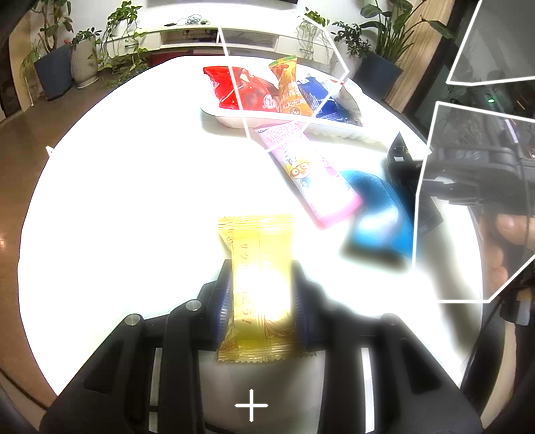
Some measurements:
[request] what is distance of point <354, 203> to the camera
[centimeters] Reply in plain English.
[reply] The depth is 16.6 centimeters.
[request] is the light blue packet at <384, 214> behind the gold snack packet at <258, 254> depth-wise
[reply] Yes.
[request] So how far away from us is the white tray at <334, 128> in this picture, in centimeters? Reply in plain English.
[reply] I'd estimate 21.6 centimeters.
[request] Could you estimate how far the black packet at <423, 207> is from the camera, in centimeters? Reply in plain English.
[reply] Its depth is about 15.1 centimeters.
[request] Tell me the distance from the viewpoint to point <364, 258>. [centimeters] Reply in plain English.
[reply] Around 15.1 centimeters.
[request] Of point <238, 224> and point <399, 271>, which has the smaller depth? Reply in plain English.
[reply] Point <238, 224> is in front.
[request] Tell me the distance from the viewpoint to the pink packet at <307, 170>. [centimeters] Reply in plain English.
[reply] 16.8 centimeters.
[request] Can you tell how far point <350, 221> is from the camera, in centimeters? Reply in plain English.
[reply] Its depth is about 16.8 centimeters.
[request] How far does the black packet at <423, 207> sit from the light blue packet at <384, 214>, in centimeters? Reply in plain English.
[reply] I get 6.6 centimeters.
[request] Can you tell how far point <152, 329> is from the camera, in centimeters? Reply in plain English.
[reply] Approximately 6.2 centimeters.
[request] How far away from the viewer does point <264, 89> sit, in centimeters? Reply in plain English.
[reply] Somewhere near 21.1 centimeters.
